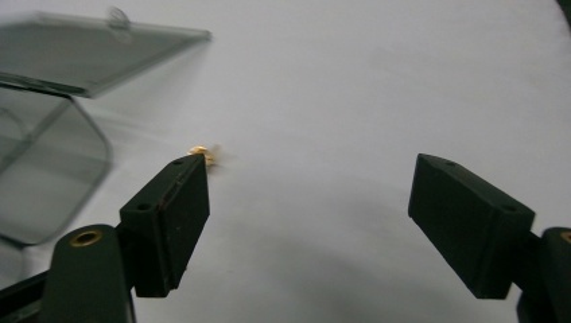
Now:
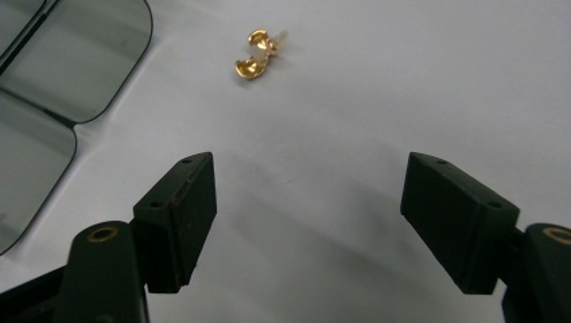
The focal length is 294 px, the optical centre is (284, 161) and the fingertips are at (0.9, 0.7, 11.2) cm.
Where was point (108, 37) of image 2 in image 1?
[70, 167]
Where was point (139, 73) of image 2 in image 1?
[97, 195]
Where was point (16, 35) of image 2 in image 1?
out of view
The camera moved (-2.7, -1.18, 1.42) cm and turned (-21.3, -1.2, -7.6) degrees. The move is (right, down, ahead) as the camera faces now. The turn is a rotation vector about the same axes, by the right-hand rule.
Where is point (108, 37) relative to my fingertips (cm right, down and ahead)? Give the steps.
Same point in image 1: (70, 167)
Lens distortion: small
With the camera's turn undone = (70, 167) rotated by (21.3, 1.2, 7.6) degrees = (71, 23)
Disparity in x = 71 − 108 = -37 px
Pixels from centre = 71 − 284 = -213 px
Depth = (focal length × move right − pixels from centre × move ahead) / disparity = (294 × (-2.7) − (-213) × 1.42) / (-37) = (-793.8 − (-302.46)) / (-37) = -491.34 / (-37) = 13.3 cm
Right of the camera ≈ -8.1 cm
Down from the camera ≈ -5.7 cm
From the fingertips = (right, down, depth) − fingertips = (-8.1, -5.7, 13.3) − (0.9, 0.7, 11.2) = (-9.0, -6.4, 2.1) cm
If I closed now, would that point be between the fingertips? no
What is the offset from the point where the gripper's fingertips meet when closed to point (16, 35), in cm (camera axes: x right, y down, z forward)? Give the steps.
Same point in image 1: out of view, so can't triangulate
Estimated depth ≈ 13.8 cm
Right of the camera = (x − centre x) × depth / focal length = (16 − 284) × 13.8 / 294 = -12.6 cm
Down from the camera = (y − centre y) × depth / focal length = (35 − 161) × 13.8 / 294 = -5.9 cm
From the fingertips = (right, down, depth) − fingertips = (-12.6, -5.9, 13.8) − (0.9, 0.7, 11.2) = (-13.5, -6.6, 2.6) cm
If I closed now, would that point be between the fingertips? no
